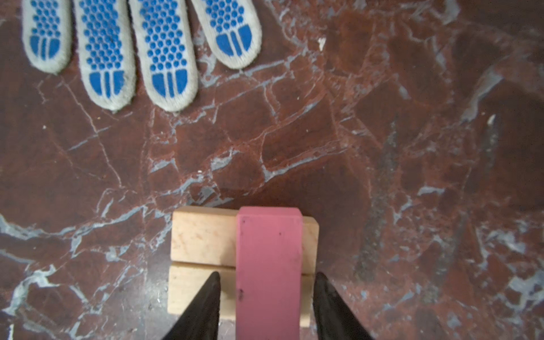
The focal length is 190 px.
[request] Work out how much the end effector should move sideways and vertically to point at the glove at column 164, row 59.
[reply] 0.052 m left / 0.092 m up
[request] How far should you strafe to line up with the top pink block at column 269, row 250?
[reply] 0.003 m right
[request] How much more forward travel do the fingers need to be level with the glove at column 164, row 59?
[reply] approx. 0.057 m
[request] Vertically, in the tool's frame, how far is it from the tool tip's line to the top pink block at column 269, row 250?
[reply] 0.022 m up
